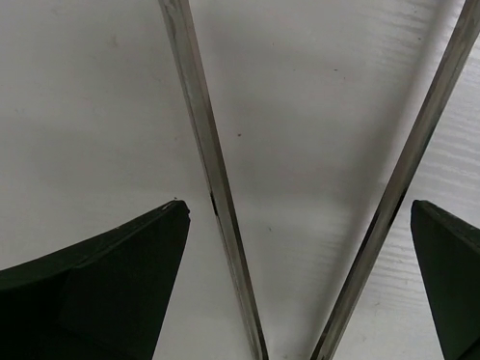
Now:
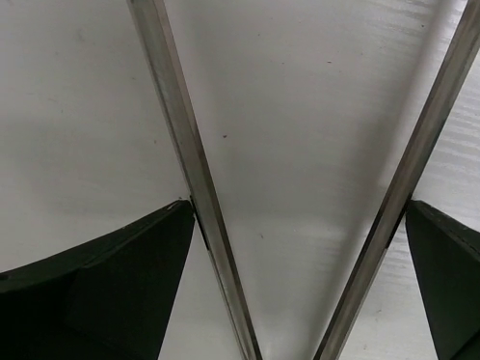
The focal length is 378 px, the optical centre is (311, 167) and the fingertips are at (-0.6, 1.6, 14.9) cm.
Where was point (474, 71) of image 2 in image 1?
[466, 81]
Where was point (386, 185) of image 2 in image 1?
[385, 183]
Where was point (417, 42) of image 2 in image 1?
[414, 53]
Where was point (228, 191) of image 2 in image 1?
[240, 186]
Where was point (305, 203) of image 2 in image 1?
[310, 198]
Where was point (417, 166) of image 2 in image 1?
[413, 163]
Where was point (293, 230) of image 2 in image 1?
[299, 224]
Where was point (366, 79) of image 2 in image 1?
[368, 85]
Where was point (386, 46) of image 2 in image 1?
[387, 56]
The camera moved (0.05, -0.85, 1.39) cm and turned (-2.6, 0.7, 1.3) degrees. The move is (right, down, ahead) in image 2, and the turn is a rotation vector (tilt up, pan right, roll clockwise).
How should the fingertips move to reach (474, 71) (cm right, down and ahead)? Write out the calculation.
Match in image 1: (466, 81)
Lens distortion: small
With the camera's turn undone = (466, 81) rotated by (2.6, -0.7, -1.3) degrees = (460, 60)
Parallax in x = 460 − 474 = -14 px
Pixels from centre = 460 − 311 = 149 px
Depth = (focal length × move right − pixels from centre × move ahead) / parallax = (378 × 0.05 − 149 × 1.39) / (-14) = (18.9 − 207.11) / (-14) = -188.21 / (-14) = 13.4 cm
Right of the camera = (x − centre x) × depth / focal length = (474 − 311) × 13.4 / 378 = 5.8 cm
Down from the camera = (y − centre y) × depth / focal length = (71 − 167) × 13.4 / 378 = -3.4 cm
From the fingertips = (right, down, depth) − fingertips = (5.8, -3.4, 13.4) − (-0.6, 1.6, 14.9) = (6.4, -5.0, -1.5) cm
Between the fingers? no
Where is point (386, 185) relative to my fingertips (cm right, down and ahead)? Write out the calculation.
Match in image 1: (385, 183)
Lens distortion: small
With the camera's turn undone = (385, 183) rotated by (2.6, -0.7, -1.3) degrees = (380, 164)
Parallax in y = 164 − 185 = -21 px
Pixels from centre = 164 − 167 = -3 px
Depth = (focal length × move down − pixels from centre × move ahead) / parallax = (378 × (-0.85) − (-3) × 1.39) / (-21) = (-321.3 − (-4.17)) / (-21) = -317.13 / (-21) = 15.1 cm
Right of the camera = (x − centre x) × depth / focal length = (386 − 311) × 15.1 / 378 = 3.0 cm
Down from the camera = (y − centre y) × depth / focal length = (185 − 167) × 15.1 / 378 = 0.7 cm
From the fingertips = (right, down, depth) − fingertips = (3.0, 0.7, 15.1) − (-0.6, 1.6, 14.9) = (3.6, -0.9, 0.2) cm
Between the fingers? maybe
